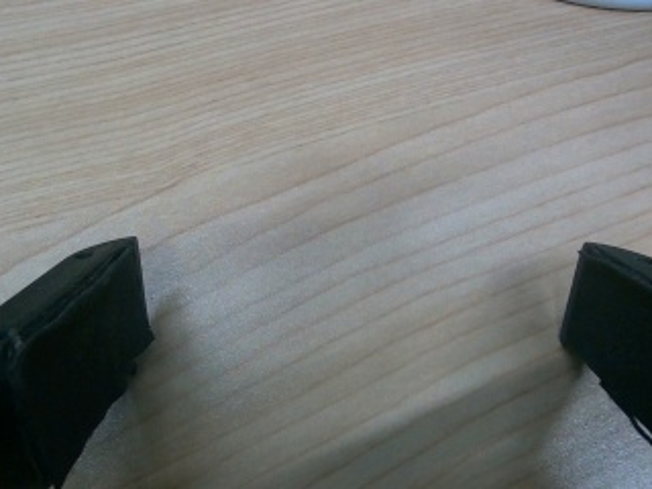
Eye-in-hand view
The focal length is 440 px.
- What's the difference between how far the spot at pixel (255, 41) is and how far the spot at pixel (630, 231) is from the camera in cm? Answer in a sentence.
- It's 2.9 centimetres farther away.
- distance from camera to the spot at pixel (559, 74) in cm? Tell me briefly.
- Looks like 13.5 centimetres.
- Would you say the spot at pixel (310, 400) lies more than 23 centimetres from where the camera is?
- No.
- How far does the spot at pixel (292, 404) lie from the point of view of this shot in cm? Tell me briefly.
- Maybe 9.7 centimetres.
